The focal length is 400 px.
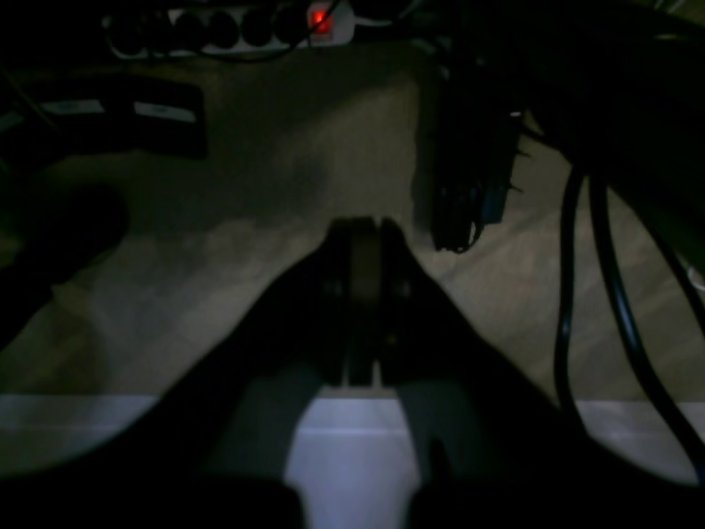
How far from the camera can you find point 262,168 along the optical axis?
2.196ft

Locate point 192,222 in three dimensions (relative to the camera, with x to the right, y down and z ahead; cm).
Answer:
(-29.4, -7.8, 73.6)

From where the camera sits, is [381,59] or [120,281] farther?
[120,281]

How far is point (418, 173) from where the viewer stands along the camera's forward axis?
2.181ft

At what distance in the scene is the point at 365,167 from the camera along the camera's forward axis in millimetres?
663

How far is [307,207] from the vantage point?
27.95 inches

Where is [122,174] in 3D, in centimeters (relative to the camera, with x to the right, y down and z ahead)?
(-39.4, -15.4, 68.5)

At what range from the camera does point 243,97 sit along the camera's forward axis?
0.604 m

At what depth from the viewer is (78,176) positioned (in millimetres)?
689

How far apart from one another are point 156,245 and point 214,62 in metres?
0.363

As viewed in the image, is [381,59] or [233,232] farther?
[233,232]

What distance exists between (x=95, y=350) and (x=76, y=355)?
5.9 cm

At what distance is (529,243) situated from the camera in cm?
76.7

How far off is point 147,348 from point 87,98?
586 mm

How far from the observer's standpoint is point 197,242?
2.500 feet

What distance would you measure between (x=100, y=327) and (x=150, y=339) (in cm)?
11.0

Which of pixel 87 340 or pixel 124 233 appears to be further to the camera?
pixel 87 340

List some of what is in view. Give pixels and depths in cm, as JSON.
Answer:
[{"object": "power strip", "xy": [229, 29], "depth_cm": 45.6}]
